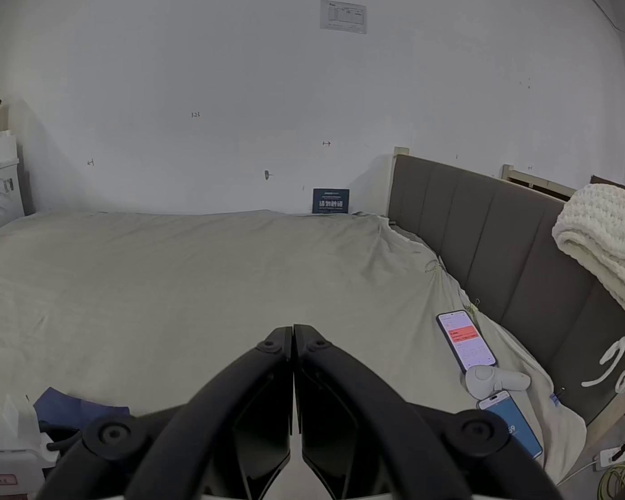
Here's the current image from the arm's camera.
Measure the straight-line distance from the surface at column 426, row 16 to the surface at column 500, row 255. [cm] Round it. 125 cm
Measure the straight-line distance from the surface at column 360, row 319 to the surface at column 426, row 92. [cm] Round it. 115 cm
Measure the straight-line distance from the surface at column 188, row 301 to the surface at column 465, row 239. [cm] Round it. 71 cm
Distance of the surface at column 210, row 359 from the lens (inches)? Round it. 16 in
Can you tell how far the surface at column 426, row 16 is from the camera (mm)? 845 mm
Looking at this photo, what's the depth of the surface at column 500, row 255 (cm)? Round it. 48 cm
